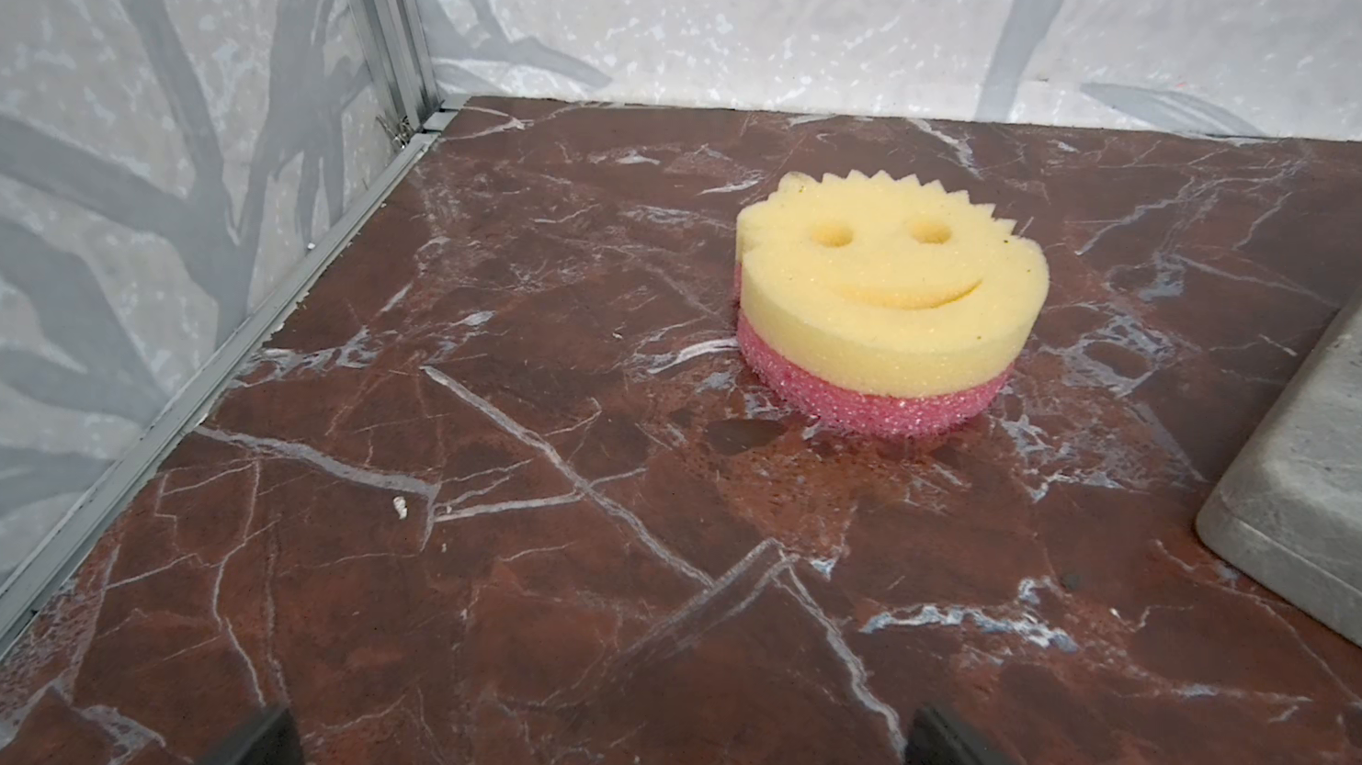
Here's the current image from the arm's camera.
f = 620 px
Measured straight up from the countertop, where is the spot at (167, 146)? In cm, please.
4.4 centimeters.
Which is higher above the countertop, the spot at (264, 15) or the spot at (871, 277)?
The spot at (264, 15).
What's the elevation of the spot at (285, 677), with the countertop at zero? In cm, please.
0.0 centimeters.
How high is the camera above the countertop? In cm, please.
17.5 centimeters.
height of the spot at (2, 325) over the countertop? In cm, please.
2.8 centimeters.
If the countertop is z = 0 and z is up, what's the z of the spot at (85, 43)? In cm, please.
9.2 centimeters.
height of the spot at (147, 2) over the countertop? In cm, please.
9.5 centimeters.
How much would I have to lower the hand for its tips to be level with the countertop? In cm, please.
7.2 centimeters.
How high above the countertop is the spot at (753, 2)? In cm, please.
4.2 centimeters.
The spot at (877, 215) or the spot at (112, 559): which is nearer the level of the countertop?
The spot at (112, 559).
